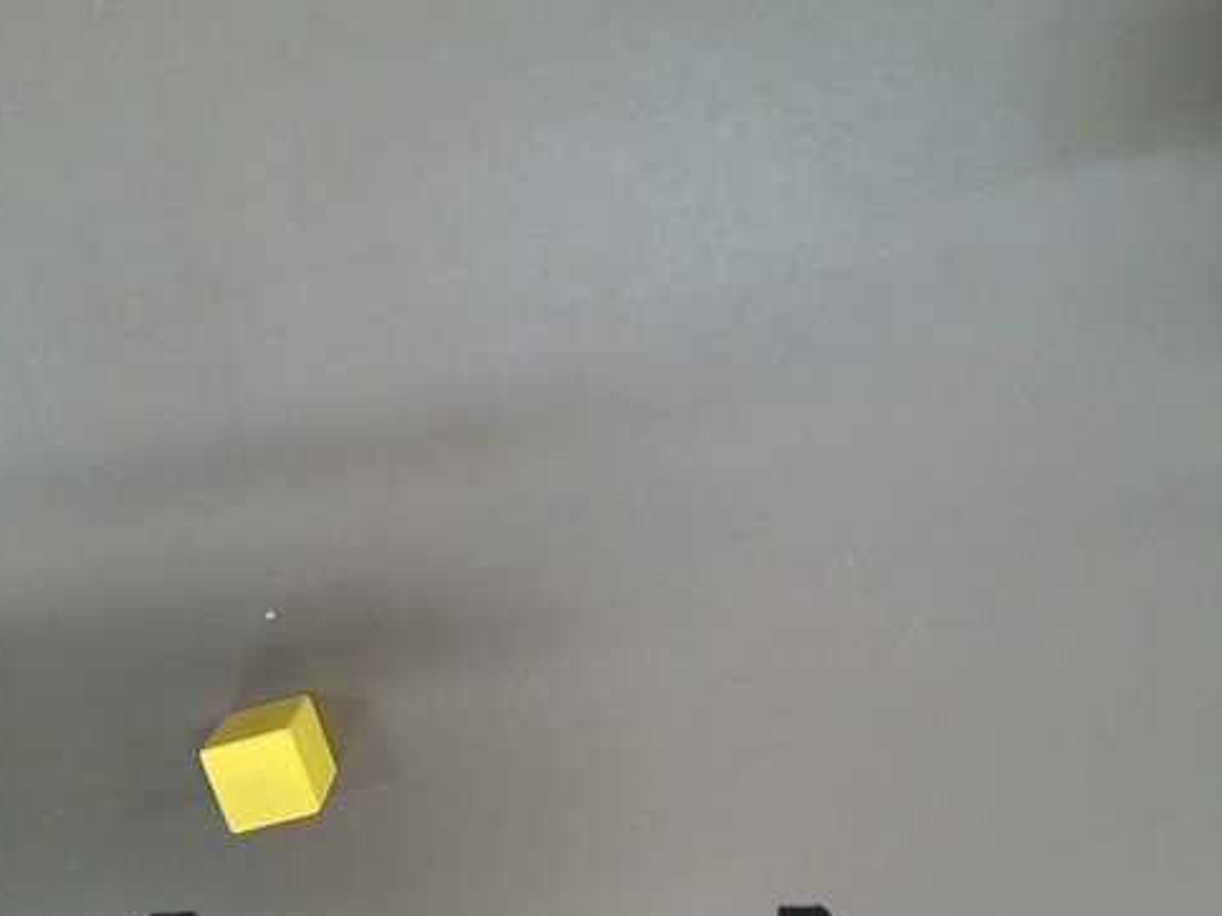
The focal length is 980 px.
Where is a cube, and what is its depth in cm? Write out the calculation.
Position in the image: (266, 760)
Edges: (209, 782), (333, 746)
Span in pixels = √((333 − 209)² + (782 − 746)²) = 129 px
Actual span ≈ 6.8 cm
Depth = focal length × actual span / span in pixels = 980 × 6.8 / 129 = 51.7 cm
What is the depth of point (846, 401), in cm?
49.3
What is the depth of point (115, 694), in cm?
53.5
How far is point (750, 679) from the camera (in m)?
0.532
